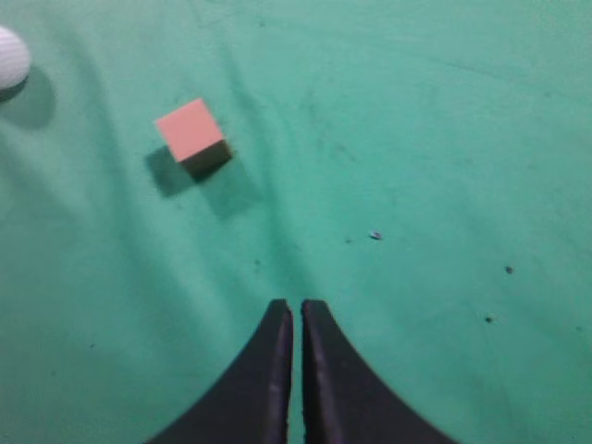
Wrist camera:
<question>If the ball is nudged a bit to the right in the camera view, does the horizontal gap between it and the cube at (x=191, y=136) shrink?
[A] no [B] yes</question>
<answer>[B]</answer>
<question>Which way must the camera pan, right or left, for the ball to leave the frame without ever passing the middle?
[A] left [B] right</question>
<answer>[B]</answer>
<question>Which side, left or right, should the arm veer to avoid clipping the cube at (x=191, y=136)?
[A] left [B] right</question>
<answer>[B]</answer>
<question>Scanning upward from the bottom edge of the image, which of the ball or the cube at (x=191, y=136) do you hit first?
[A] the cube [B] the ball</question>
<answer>[A]</answer>
